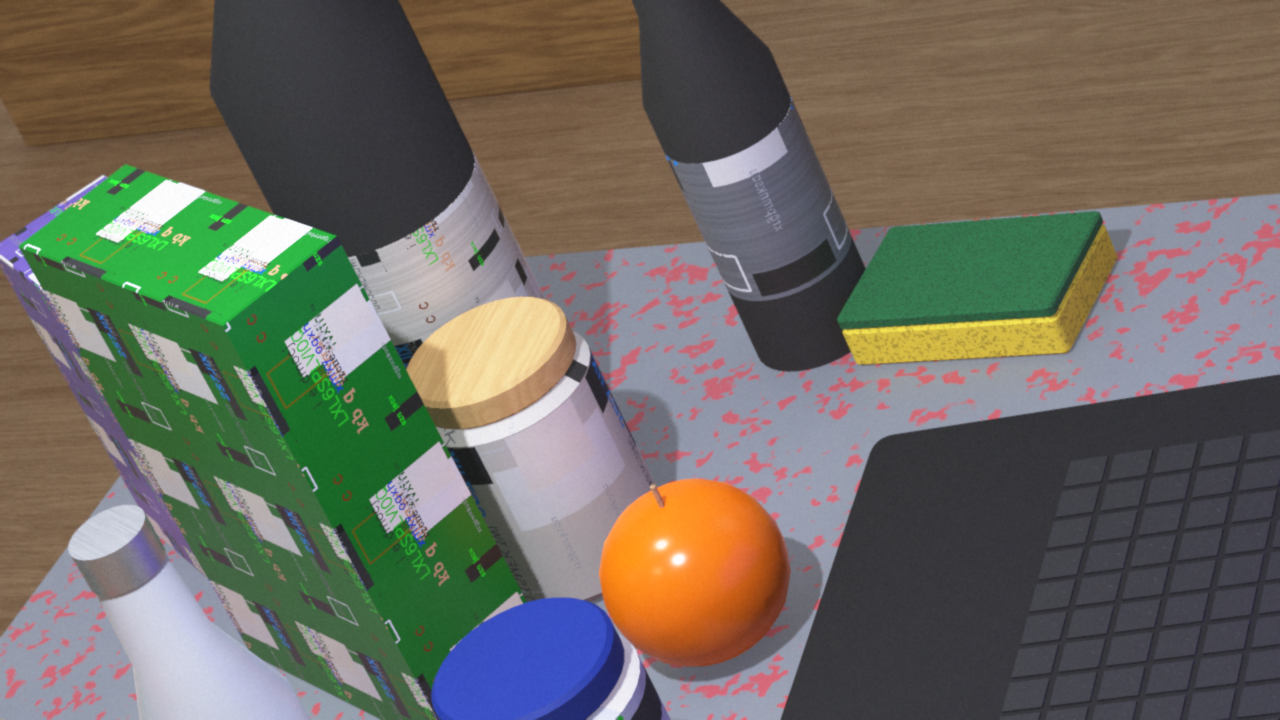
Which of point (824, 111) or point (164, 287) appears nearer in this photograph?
point (164, 287)

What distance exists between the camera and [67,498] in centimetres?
339.6

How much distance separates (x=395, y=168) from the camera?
1649mm

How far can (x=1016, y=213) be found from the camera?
3175mm

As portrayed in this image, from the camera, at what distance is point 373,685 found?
164.3cm

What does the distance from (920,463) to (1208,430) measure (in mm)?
126

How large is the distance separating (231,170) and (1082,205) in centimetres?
97.6

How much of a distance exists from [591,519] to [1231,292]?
287 millimetres

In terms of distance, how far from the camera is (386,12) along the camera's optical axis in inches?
64.74

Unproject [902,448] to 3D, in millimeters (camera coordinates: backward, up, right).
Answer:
(-1656, -37, 110)

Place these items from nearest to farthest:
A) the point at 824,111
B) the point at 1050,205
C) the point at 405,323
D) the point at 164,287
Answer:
the point at 164,287, the point at 405,323, the point at 1050,205, the point at 824,111

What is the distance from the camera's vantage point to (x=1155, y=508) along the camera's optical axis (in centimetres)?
155.4

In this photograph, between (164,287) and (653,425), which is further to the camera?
(653,425)

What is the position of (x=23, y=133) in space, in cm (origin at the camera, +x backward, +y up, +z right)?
(-398.3, 22.7, -61.9)

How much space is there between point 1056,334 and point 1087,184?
1505mm

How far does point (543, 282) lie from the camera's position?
1.91 meters

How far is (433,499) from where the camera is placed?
1585 mm
